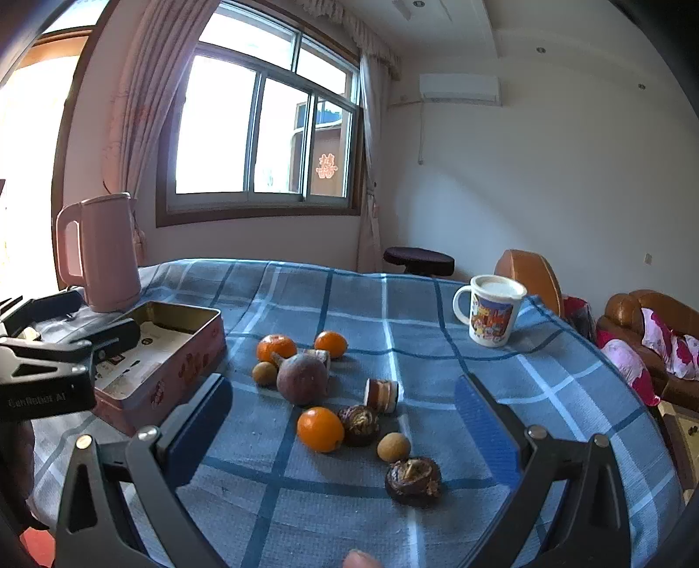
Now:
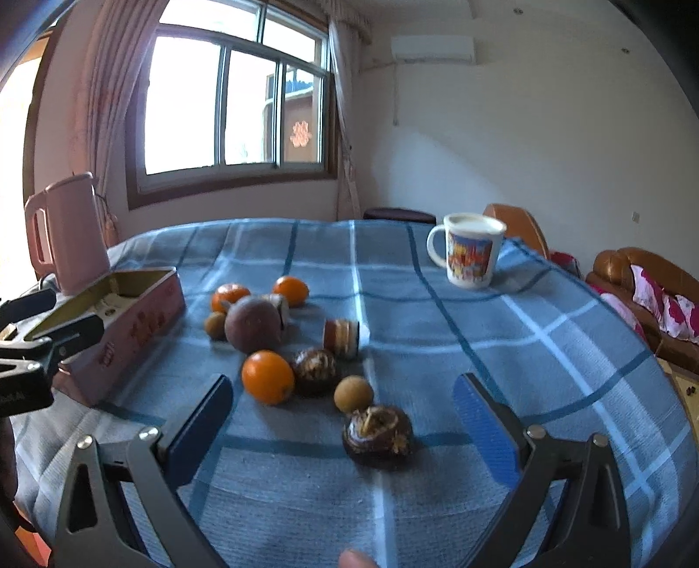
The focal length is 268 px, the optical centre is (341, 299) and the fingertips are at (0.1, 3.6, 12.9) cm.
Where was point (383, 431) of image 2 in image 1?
[420, 478]
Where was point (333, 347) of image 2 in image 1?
[375, 405]
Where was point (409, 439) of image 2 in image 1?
[439, 484]
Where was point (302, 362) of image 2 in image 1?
[349, 417]
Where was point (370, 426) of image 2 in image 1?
[411, 474]
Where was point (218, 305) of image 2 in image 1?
[266, 355]
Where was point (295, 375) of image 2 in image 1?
[345, 430]
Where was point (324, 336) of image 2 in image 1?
[368, 395]
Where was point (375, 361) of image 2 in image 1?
[409, 417]
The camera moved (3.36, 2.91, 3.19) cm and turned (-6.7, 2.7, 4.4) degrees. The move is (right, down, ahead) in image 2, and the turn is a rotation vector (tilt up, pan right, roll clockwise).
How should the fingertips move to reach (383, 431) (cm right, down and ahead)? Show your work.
Match in image 1: (420, 478)
Lens distortion: too large to triangulate
Estimated depth ≈ 13.5 cm
Right of the camera ≈ 2.4 cm
Down from the camera ≈ 7.4 cm
Offset = (right, down, depth) − fingertips = (2.4, 7.4, 13.5) − (0.1, 3.6, 12.9) = (2.3, 3.8, 0.6) cm
Would closing now pinch that exact spot? no
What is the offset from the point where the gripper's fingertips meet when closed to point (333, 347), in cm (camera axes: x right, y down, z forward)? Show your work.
Match in image 1: (375, 405)
Lens distortion: too large to triangulate
Estimated depth ≈ 21.5 cm
Right of the camera = (x − centre x) × depth ÷ focal length = (333 − 341) × 21.5 ÷ 268 = -0.6 cm
Down from the camera = (y − centre y) × depth ÷ focal length = (347 − 299) × 21.5 ÷ 268 = 3.9 cm
Offset = (right, down, depth) − fingertips = (-0.6, 3.9, 21.5) − (0.1, 3.6, 12.9) = (-0.7, 0.3, 8.6) cm
Would closing now pinch that exact spot? no
